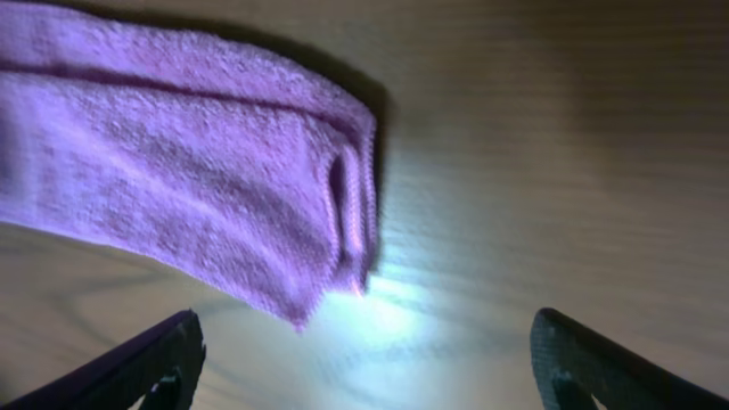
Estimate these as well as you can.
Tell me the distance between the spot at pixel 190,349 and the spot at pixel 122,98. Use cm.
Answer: 13.3 cm
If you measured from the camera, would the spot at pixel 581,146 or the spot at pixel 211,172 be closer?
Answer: The spot at pixel 581,146
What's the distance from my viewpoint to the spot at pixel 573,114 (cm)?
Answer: 12.8 cm
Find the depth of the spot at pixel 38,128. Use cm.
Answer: 19.1 cm
